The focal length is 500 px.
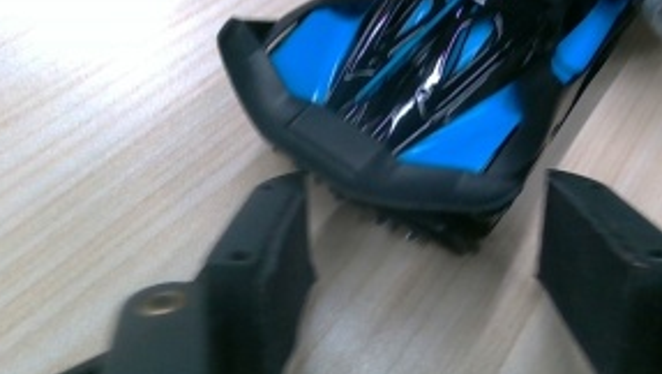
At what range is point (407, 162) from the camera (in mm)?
98

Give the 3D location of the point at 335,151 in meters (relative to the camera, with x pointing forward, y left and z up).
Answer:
(0.099, -0.001, 0.007)

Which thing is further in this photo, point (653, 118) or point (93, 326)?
point (653, 118)

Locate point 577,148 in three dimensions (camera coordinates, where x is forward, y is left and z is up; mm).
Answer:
(131, -68, 10)

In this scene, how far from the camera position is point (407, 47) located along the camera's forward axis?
112mm

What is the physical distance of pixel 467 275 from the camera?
0.112 m

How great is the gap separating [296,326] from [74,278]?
0.167 feet

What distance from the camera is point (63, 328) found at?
108 millimetres

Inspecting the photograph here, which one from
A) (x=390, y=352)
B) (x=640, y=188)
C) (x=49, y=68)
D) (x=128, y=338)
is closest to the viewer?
(x=128, y=338)

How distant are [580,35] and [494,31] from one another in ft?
0.077

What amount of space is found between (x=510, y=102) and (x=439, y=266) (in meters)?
0.040

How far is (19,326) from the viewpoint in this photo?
0.109m

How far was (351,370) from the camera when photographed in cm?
10.2

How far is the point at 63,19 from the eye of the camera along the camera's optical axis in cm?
15.9

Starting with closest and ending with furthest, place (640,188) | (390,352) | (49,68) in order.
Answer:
(390,352), (640,188), (49,68)

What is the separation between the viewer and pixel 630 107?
13.8cm

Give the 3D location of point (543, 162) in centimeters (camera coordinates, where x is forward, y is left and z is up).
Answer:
(12.8, -5.7, 0.6)

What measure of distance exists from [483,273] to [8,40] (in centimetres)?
14.9

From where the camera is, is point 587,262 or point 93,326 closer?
point 587,262

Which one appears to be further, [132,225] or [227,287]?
[132,225]

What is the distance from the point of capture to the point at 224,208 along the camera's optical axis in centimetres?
12.3

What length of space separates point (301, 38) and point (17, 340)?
8.6 cm

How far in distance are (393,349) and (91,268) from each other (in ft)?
0.224
